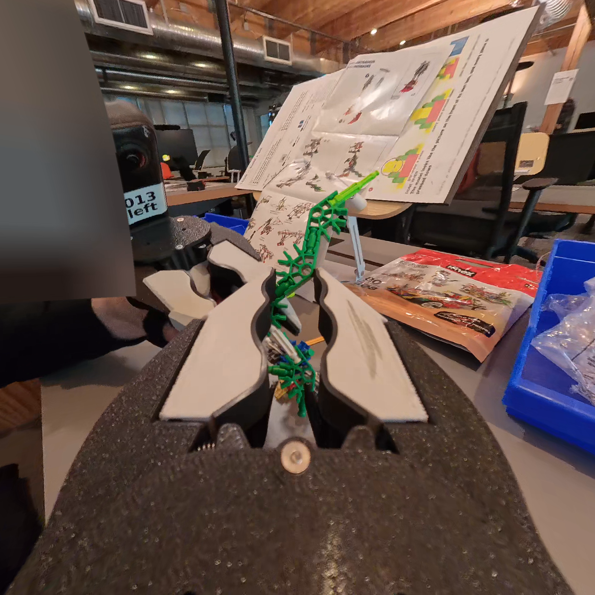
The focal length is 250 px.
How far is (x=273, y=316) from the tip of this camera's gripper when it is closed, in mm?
31

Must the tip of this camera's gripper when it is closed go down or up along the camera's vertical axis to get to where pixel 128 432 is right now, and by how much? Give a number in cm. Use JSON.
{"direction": "down", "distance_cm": 4.7}

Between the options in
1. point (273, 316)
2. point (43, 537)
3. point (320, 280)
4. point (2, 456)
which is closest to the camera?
point (43, 537)

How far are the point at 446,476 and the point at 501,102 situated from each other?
20.862 feet

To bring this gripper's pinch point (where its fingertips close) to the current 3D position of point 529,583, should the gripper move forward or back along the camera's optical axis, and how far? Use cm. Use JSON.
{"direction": "back", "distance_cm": 11.5}

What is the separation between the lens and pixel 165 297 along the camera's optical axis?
161 millimetres

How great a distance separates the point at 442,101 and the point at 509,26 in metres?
0.110

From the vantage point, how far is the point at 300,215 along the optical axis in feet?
1.205

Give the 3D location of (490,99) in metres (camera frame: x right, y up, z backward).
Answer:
(0.230, 0.237, -0.298)

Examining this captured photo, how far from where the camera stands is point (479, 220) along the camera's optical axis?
1221 millimetres

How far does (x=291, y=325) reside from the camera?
159 mm

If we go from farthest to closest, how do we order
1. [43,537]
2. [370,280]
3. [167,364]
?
[370,280], [167,364], [43,537]

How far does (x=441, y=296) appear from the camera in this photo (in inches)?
16.67

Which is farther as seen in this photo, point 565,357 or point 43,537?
point 565,357

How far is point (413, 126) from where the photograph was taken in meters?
0.352

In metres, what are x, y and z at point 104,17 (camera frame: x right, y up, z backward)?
(-2.446, 3.552, -3.170)

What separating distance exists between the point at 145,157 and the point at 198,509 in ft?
0.659

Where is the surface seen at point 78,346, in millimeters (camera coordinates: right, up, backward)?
(-255, -57, -290)

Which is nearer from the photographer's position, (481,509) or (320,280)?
(481,509)

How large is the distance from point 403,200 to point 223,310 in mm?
305

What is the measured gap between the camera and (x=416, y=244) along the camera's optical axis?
1.567 m

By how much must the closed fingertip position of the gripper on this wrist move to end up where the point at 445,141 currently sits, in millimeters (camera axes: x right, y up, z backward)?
(186, 182, -162)

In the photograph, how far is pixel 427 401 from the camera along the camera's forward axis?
6.7 cm

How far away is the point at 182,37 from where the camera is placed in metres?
3.861

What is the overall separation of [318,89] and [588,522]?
0.696m

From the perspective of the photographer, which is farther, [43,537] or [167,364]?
[167,364]

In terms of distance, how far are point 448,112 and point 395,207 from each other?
140 mm
